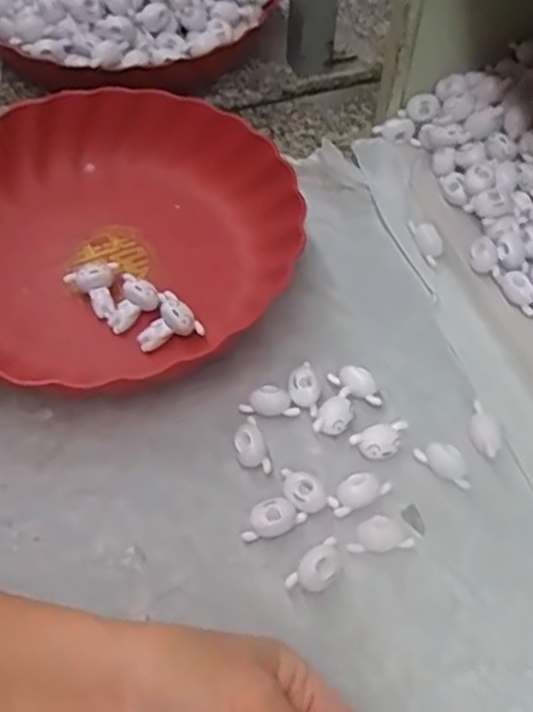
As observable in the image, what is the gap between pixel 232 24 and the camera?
0.563m

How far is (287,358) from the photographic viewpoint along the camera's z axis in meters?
0.426

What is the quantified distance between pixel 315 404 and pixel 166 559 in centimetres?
11.9

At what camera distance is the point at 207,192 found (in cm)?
50.4

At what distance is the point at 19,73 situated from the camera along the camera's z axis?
0.552m

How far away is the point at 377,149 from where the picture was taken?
1.710 feet

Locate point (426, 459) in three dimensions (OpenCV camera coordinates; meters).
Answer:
(0.089, 0.057, 0.393)

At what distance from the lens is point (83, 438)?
15.79 inches

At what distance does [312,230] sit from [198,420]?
17.5 centimetres

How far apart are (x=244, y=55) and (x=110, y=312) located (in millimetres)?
276

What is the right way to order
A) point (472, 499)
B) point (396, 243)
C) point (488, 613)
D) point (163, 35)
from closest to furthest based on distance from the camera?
point (488, 613)
point (472, 499)
point (396, 243)
point (163, 35)

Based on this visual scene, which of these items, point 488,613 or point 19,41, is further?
point 19,41

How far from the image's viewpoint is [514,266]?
17.70 inches

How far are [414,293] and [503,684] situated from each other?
0.241m

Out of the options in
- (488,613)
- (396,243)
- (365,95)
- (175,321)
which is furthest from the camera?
(365,95)

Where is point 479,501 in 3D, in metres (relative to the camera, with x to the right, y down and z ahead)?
(0.116, 0.079, 0.383)

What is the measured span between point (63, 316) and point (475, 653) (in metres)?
0.304

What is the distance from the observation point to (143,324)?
44.1cm

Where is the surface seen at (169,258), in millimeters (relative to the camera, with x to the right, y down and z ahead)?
(-67, -67, 485)

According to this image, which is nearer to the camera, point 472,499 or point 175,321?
point 472,499

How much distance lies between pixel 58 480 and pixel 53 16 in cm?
35.9

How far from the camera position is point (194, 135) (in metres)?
0.511

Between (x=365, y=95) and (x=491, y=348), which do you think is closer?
(x=491, y=348)
